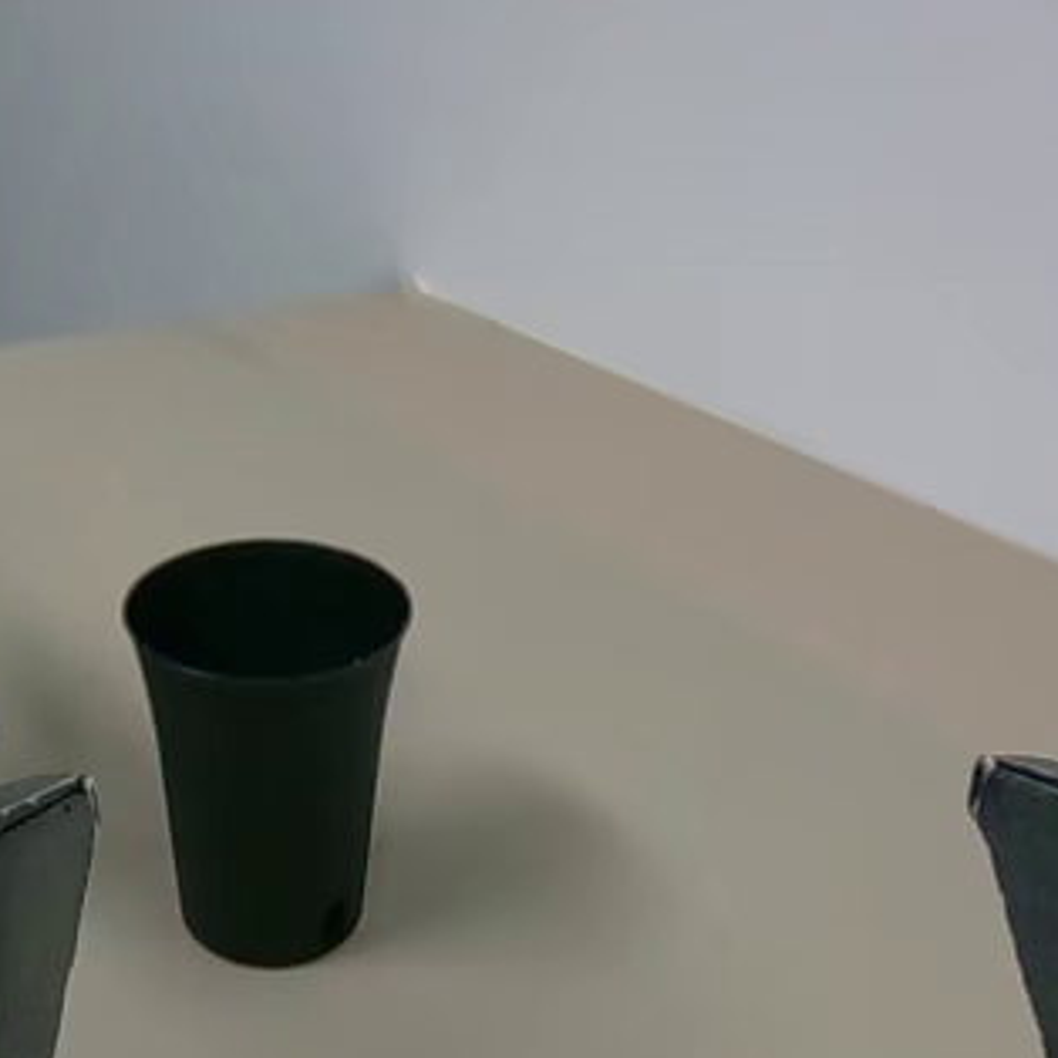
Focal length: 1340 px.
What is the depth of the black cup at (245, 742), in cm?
41.4
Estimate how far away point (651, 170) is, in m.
0.804
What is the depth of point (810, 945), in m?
0.429
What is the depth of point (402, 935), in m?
0.427
